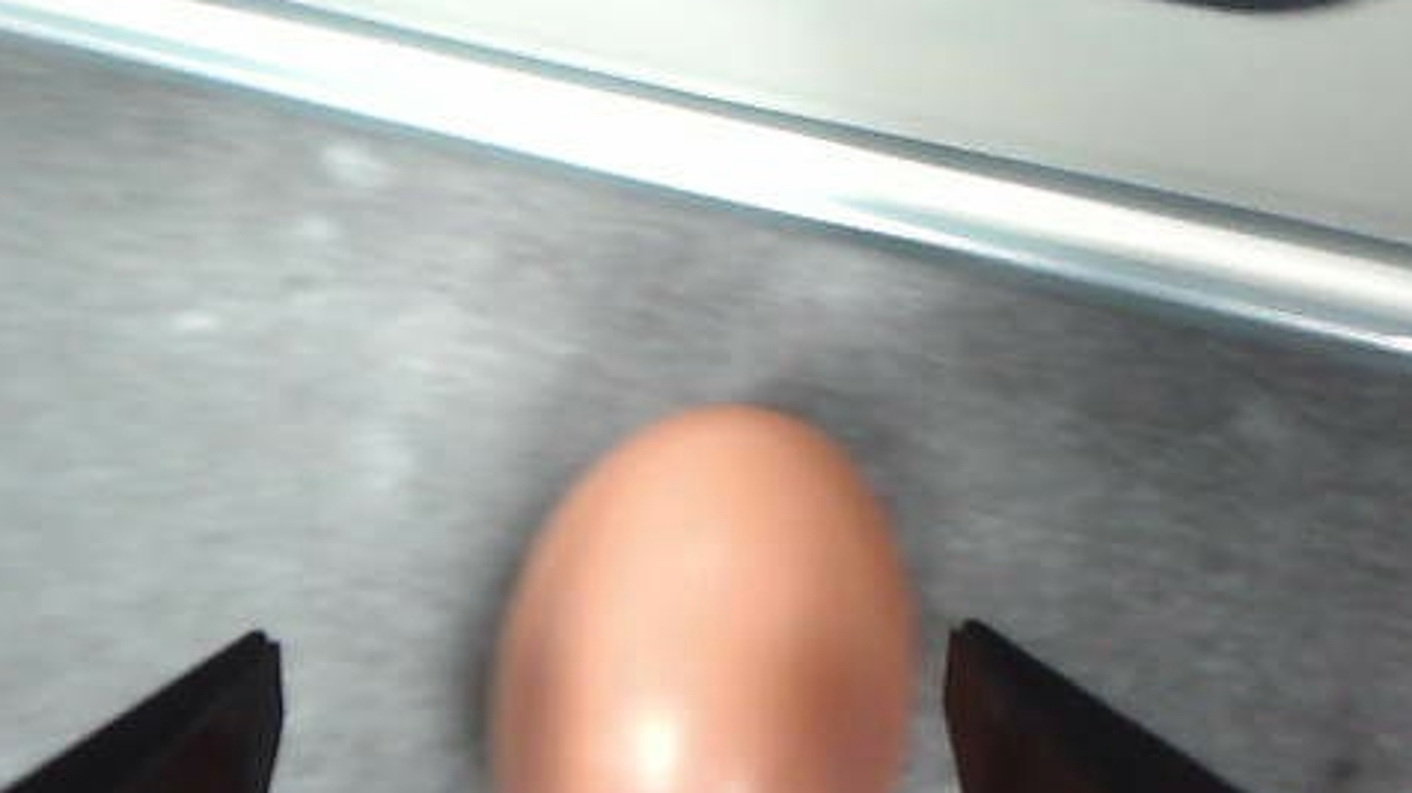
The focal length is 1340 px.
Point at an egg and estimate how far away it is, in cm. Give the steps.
Location: (703, 681)
Edge pixels: (491, 697), (914, 697)
Apparent size = 914 - 491 = 423 px
True size ≈ 4.5 cm
Depth = focal length · true size / apparent size = 1340 · 4.5 / 423 = 14.3 cm
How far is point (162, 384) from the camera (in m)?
0.186
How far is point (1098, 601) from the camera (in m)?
0.163
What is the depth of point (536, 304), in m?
0.184
